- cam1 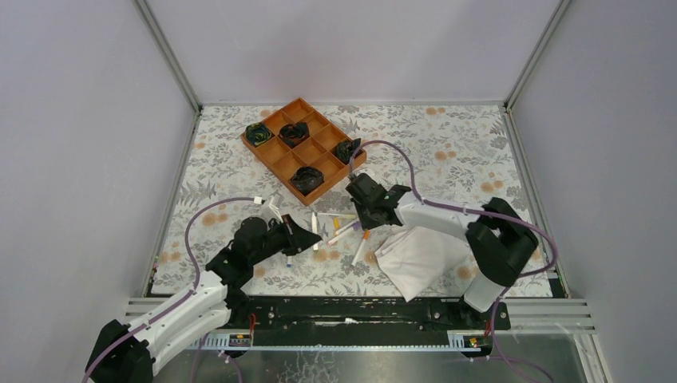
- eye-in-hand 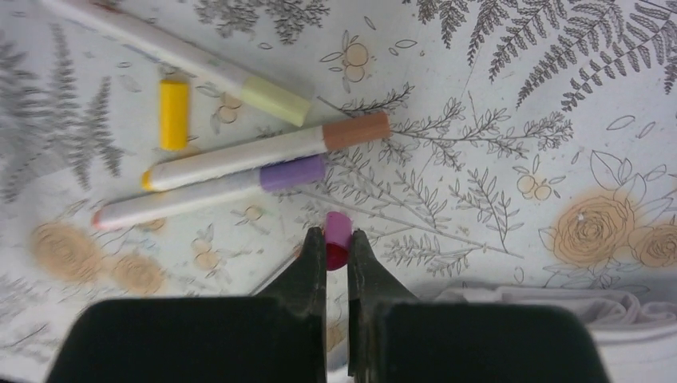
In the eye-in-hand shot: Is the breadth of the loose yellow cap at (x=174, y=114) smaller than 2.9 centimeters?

yes

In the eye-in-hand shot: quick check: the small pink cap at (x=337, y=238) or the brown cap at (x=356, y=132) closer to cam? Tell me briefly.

Pretty sure it's the small pink cap.

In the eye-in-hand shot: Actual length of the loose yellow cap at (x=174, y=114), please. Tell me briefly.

3.2 centimeters, roughly.

